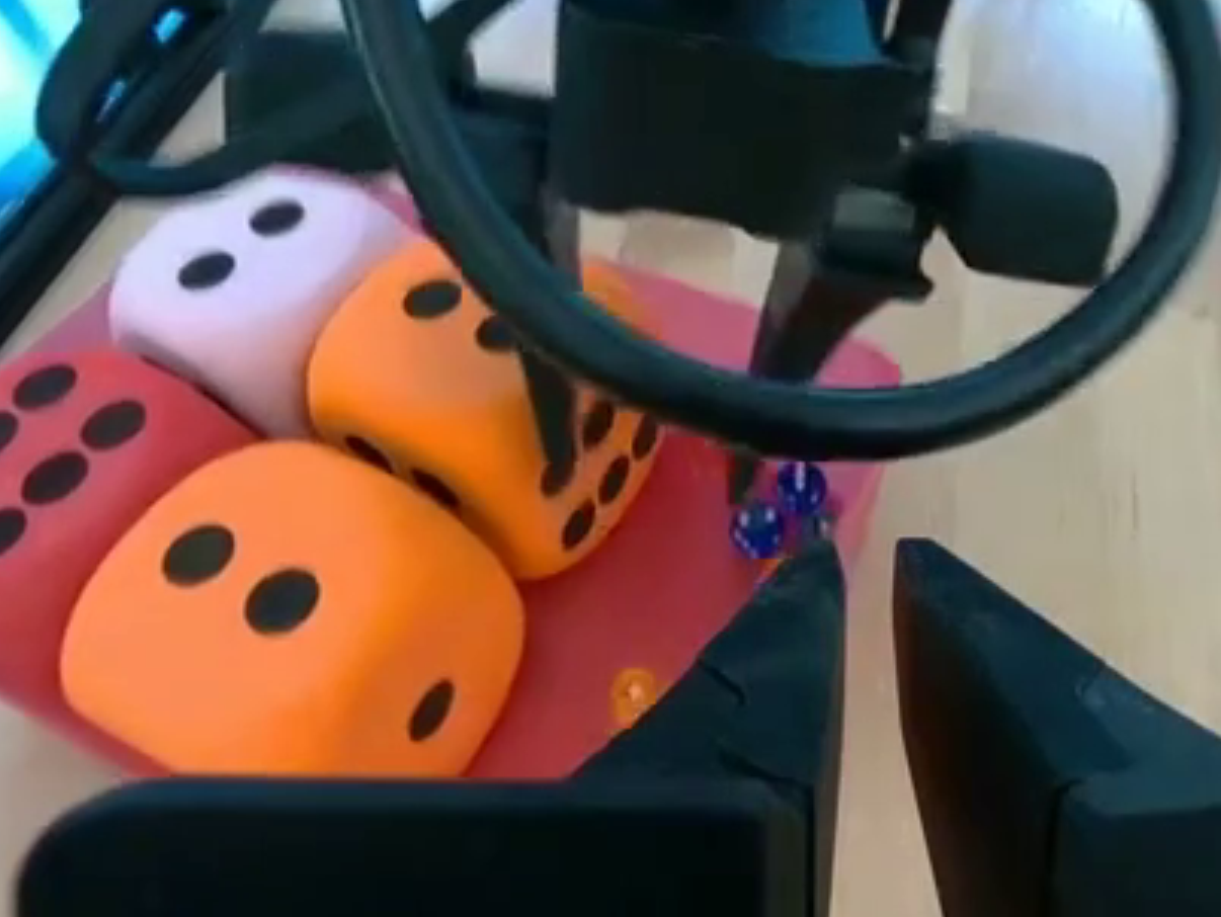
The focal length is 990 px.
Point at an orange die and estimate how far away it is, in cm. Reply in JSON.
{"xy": [299, 617], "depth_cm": 21.3}
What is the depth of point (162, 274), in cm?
28.7
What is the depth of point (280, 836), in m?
0.036
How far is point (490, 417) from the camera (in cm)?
25.1
